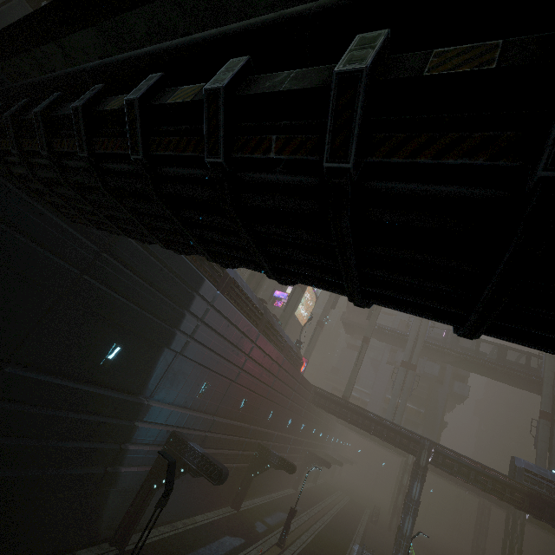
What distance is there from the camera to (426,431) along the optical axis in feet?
160

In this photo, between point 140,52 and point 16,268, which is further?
point 16,268

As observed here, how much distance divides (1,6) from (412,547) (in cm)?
7043

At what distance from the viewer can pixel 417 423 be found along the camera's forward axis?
49.5 meters

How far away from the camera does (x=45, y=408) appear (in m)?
9.07

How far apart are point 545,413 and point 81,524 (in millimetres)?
47780

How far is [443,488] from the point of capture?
68750 mm

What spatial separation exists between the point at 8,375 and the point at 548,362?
175 feet

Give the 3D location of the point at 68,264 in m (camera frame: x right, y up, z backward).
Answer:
(-6.52, 0.39, -8.67)

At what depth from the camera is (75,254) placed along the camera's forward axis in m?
8.58

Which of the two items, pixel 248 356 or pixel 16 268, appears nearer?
pixel 16 268

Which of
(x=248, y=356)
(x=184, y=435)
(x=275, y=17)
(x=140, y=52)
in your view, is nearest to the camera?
(x=275, y=17)

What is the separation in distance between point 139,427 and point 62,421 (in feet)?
11.6

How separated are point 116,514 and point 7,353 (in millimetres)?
9906

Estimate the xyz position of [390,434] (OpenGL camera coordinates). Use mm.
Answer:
(12094, -16821, -29656)

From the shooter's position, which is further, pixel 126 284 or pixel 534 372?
pixel 534 372

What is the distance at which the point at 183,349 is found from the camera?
534 inches

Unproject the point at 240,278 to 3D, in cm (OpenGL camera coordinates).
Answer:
(-236, -8, -1773)

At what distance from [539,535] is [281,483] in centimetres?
6409

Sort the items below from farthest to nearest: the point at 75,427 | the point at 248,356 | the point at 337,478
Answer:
1. the point at 337,478
2. the point at 248,356
3. the point at 75,427

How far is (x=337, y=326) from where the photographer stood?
76.4 metres

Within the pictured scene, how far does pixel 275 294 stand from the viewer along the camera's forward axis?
40375 mm

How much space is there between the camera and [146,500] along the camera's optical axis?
13.0 metres
